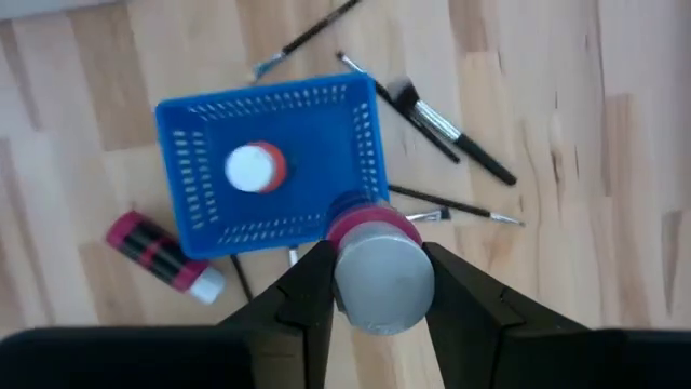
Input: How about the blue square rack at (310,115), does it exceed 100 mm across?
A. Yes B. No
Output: A
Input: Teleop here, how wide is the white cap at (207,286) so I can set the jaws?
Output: 23 mm
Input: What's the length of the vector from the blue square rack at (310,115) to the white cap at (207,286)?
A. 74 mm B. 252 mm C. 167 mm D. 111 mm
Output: C
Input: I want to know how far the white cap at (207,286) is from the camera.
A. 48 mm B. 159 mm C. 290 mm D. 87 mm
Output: C
